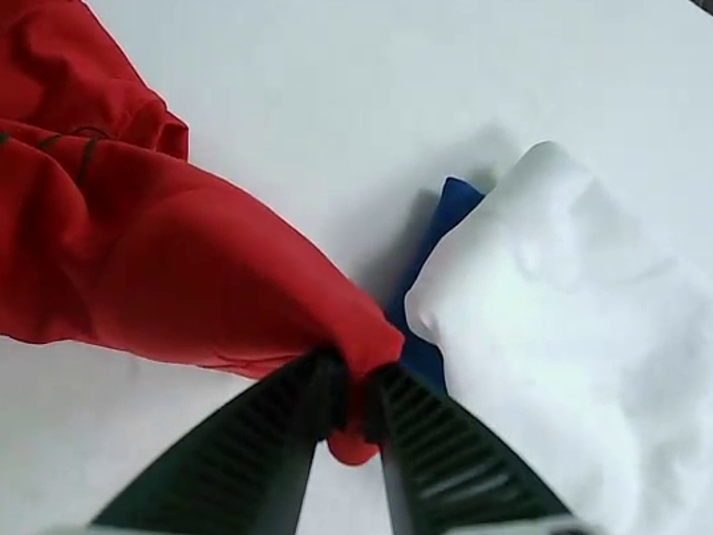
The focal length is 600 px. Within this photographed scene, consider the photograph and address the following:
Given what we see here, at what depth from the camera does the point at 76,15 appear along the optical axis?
0.791ft

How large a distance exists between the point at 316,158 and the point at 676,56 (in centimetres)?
23.2

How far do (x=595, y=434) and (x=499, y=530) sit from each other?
6.97 inches

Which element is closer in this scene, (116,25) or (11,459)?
(11,459)

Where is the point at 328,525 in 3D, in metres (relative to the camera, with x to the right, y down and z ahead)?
(-0.012, 0.108, 0.251)

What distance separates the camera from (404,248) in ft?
0.92

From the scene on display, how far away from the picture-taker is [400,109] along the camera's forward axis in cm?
29.4

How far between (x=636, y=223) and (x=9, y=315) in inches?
9.75

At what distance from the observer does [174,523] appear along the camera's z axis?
0.08m

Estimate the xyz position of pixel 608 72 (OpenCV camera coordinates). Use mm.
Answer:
(142, -110, 334)

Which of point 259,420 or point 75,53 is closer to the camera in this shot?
point 259,420

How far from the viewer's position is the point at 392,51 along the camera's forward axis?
0.30m

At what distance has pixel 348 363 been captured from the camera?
0.436 ft

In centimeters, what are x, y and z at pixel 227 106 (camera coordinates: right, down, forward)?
(-5.7, -7.1, 27.1)

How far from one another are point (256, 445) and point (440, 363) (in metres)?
0.15

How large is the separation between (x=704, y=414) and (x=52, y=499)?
0.867 ft

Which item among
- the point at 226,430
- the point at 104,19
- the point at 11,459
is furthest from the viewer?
the point at 104,19

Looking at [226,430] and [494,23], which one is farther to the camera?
[494,23]

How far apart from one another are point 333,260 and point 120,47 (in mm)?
123

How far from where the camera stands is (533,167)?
26.1 centimetres

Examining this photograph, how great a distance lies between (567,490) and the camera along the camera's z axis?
0.22m

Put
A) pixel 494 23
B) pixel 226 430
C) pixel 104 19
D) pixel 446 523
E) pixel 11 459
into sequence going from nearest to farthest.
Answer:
pixel 446 523 → pixel 226 430 → pixel 11 459 → pixel 104 19 → pixel 494 23

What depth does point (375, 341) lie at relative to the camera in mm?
136
